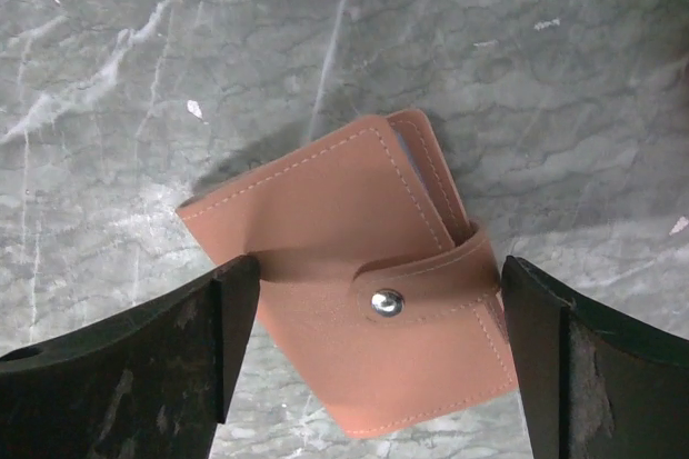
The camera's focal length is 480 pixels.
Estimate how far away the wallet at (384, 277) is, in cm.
15.5
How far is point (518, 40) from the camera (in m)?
0.135
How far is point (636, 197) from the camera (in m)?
0.158
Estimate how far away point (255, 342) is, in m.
0.183
